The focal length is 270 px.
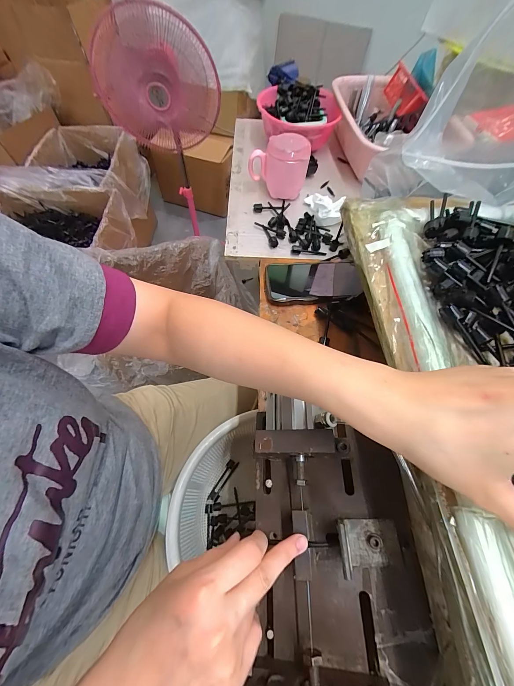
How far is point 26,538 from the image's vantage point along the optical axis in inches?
7.12

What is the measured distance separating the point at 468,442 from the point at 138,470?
0.366 m

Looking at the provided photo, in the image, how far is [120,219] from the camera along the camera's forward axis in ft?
3.168

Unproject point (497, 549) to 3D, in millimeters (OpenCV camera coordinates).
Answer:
(145, 124, 163)

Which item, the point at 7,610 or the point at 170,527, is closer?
the point at 7,610

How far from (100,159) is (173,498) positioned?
1516mm

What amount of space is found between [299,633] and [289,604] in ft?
0.066

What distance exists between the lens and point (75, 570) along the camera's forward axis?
9.91 inches

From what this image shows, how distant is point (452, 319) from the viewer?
25.3 centimetres

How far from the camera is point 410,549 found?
0.783 ft

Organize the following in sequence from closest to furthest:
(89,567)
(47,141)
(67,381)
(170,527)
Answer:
(67,381) < (89,567) < (170,527) < (47,141)

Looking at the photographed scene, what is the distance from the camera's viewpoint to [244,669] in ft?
0.571

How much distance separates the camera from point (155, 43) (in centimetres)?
71.2

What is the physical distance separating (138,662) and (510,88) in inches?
43.17

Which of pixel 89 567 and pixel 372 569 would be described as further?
pixel 89 567

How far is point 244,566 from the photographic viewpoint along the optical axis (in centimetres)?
19.2

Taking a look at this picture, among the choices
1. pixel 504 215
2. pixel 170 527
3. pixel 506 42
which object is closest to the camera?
pixel 504 215

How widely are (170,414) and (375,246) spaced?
416 mm

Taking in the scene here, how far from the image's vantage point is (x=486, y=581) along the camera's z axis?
160 millimetres

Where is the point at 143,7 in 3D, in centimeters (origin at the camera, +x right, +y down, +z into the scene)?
(-27.1, -80.2, 64.6)

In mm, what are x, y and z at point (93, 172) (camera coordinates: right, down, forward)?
(-602, -628, 999)

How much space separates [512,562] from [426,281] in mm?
224

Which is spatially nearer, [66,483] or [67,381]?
[66,483]
